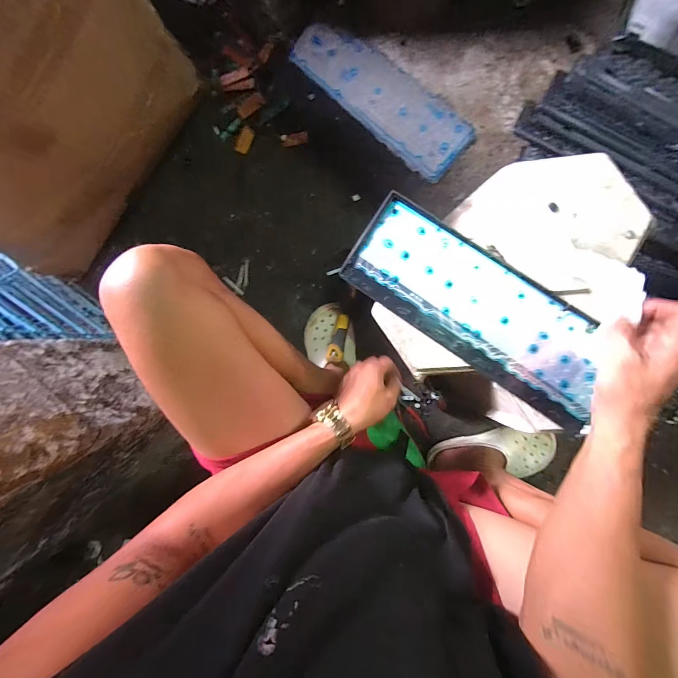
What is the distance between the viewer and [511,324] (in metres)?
0.458

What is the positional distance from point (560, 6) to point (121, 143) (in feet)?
3.031

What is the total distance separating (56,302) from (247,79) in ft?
2.070

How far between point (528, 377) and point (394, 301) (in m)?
0.217

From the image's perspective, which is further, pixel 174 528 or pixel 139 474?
pixel 139 474

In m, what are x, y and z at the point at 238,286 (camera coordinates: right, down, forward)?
(-0.230, -0.121, 0.746)

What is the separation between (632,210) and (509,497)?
0.457 meters

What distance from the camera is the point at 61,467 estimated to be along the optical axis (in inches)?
15.22

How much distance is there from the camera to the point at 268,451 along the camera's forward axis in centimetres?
39.3

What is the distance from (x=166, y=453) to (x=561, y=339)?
76.3 centimetres

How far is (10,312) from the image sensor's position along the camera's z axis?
0.589m

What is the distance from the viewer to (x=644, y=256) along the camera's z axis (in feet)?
2.047

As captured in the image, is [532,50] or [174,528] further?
[532,50]

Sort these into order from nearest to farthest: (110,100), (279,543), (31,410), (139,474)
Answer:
(279,543), (31,410), (110,100), (139,474)

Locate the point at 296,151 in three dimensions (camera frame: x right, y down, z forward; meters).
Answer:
(-0.096, -0.422, 0.731)

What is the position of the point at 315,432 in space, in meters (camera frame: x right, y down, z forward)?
(-0.029, 0.116, 0.403)

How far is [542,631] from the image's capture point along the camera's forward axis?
29.7 cm

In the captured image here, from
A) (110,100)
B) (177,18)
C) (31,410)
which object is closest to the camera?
(31,410)

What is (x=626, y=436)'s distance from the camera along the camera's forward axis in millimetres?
308

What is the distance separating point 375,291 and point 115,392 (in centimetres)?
42.6

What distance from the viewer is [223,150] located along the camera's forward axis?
74.6 centimetres

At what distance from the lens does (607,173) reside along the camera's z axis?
0.448 meters
